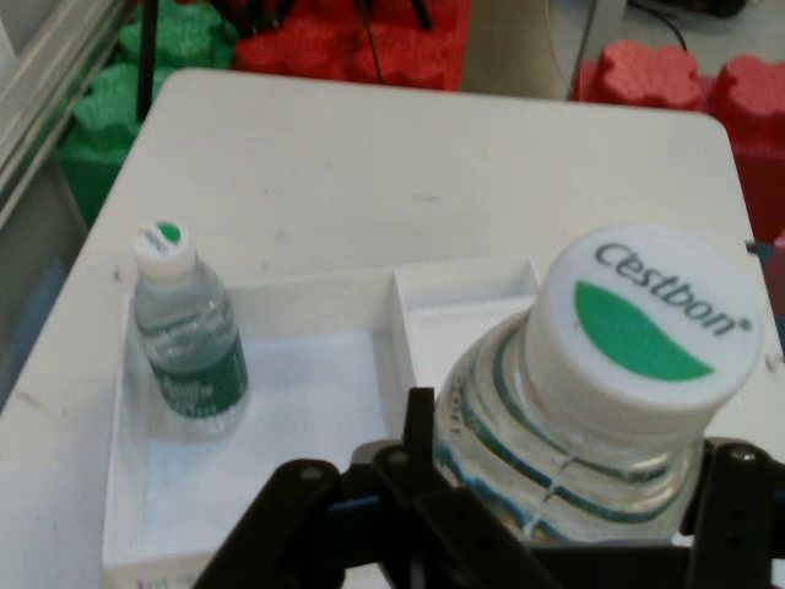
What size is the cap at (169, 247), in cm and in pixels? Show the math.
Real size ≈ 3.0 cm
Edge pixels: (136, 261), (189, 240)
Apparent size = √((189 - 136)² + (261 - 240)²) = 57 px
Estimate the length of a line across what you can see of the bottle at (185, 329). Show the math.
Real size ≈ 5.5 cm
Edge pixels: (143, 342), (232, 316)
Apparent size = √((232 - 143)² + (342 - 316)²) = 93 px
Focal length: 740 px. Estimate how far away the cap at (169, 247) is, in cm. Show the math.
Distance from the camera = focal length × real size / apparent size = 740 × 3.0 / 57 = 38.9 cm
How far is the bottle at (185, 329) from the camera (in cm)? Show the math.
Distance from the camera = focal length × real size / apparent size = 740 × 5.5 / 93 = 43.8 cm
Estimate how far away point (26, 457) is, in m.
0.533
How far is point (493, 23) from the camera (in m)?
1.839
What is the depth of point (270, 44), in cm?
93.8
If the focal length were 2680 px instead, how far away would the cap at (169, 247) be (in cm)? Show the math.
Distance from the camera = focal length × real size / apparent size = 2680 × 3.0 / 57 = 141.1 cm
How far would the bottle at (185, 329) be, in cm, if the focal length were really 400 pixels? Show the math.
Distance from the camera = focal length × real size / apparent size = 400 × 5.5 / 93 = 23.7 cm
